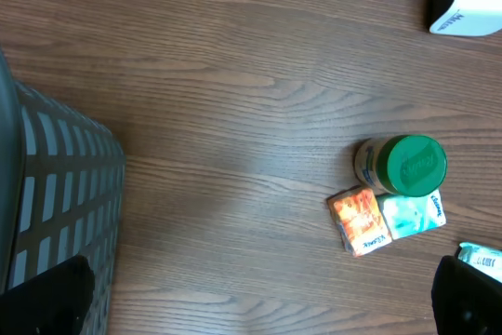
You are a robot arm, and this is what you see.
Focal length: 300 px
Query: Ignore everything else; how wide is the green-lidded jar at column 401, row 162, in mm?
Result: Around 61 mm, I'd say.
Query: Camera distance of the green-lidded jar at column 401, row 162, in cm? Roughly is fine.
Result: That's 31 cm.
